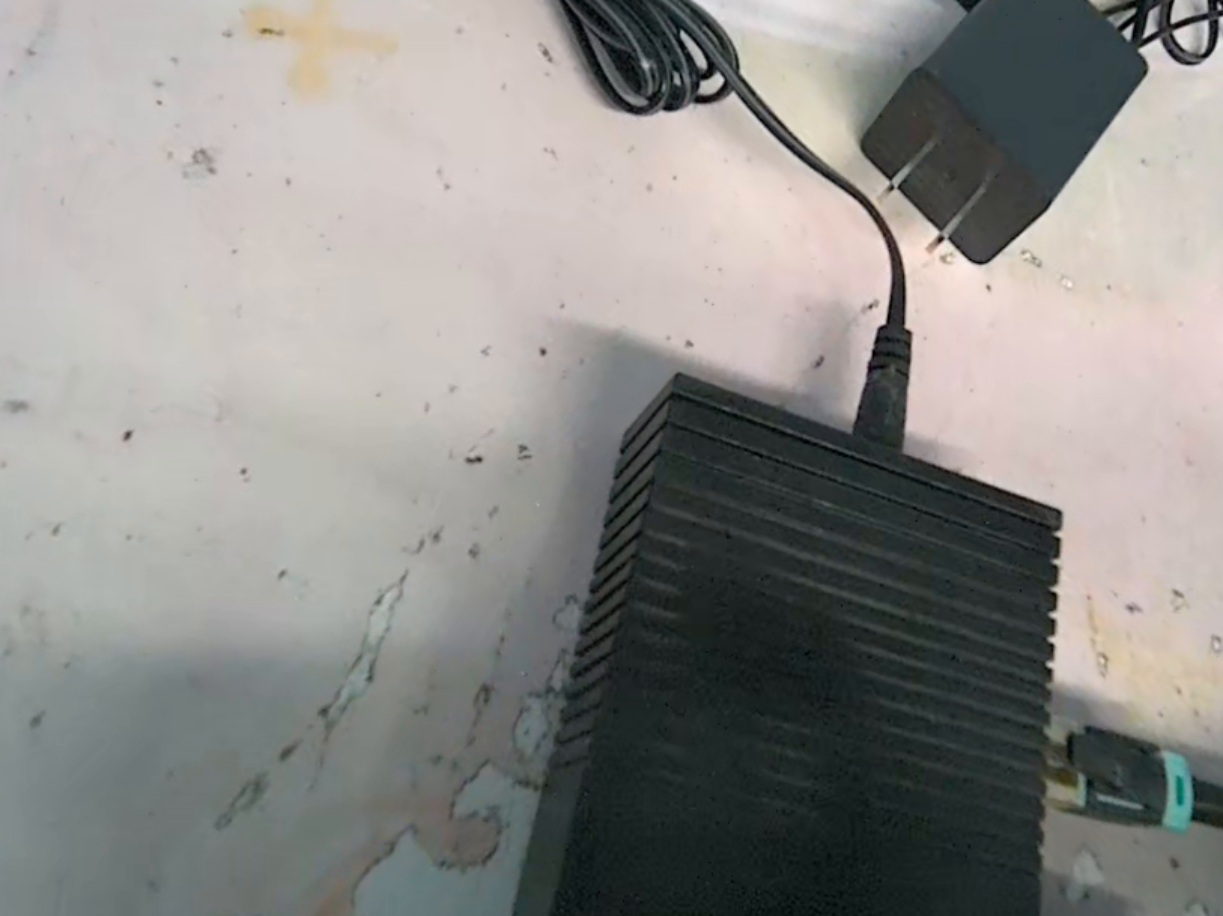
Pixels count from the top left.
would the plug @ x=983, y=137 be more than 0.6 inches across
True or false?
true
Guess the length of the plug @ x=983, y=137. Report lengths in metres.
0.054
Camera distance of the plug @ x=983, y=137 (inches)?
7.4
